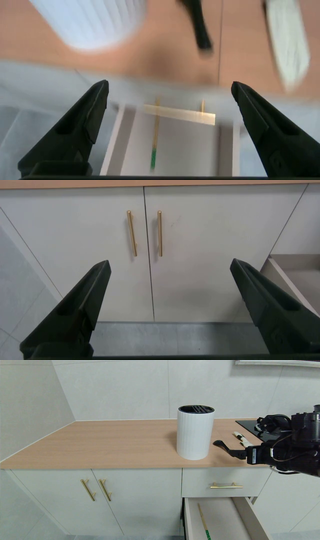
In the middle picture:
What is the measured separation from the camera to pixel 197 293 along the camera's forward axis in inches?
26.23

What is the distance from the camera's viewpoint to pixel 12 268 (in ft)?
1.682

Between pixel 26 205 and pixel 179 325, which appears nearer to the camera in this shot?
pixel 26 205

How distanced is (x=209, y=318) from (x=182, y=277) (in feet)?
1.077

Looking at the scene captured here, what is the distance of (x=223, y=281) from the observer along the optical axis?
0.616 meters

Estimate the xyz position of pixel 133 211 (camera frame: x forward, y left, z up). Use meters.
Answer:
(0.431, 0.068, 0.157)

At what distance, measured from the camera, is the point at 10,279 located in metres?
0.508

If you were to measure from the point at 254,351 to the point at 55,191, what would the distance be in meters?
1.031

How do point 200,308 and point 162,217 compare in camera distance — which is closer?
point 162,217

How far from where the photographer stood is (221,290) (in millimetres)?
653

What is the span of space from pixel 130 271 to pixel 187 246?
8.53 inches

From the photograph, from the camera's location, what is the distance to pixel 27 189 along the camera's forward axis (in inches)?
15.72

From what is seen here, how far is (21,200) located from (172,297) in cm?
56.9

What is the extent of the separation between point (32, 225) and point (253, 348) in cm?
105.4

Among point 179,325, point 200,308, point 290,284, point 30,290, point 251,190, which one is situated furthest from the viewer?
point 179,325

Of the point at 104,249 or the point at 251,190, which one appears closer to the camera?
the point at 251,190

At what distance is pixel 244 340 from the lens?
847mm

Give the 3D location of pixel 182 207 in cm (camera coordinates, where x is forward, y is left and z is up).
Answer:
(42.1, -6.1, 16.4)

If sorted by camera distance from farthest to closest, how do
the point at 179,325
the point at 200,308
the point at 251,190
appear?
the point at 179,325 > the point at 200,308 > the point at 251,190

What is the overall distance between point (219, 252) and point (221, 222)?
106mm

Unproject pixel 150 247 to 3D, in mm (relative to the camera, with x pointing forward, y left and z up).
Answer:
(508, 27, 74)

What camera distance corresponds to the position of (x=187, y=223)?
0.453 meters

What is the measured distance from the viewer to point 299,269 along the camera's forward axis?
585 millimetres
